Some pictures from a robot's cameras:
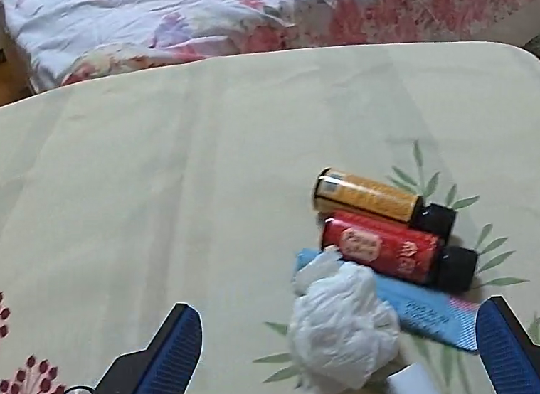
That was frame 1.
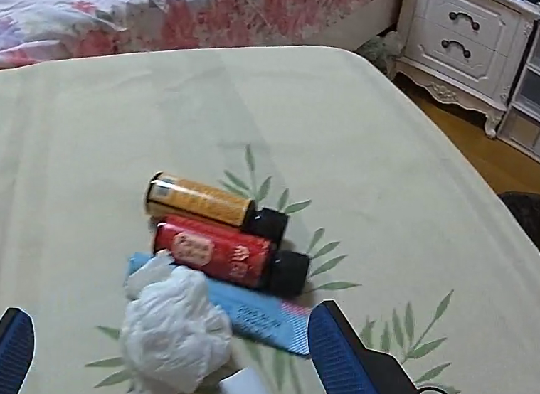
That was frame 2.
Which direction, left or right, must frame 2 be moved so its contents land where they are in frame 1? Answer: Right.
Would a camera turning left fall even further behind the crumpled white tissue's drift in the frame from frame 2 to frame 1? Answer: Yes.
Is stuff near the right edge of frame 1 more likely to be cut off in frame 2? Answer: No.
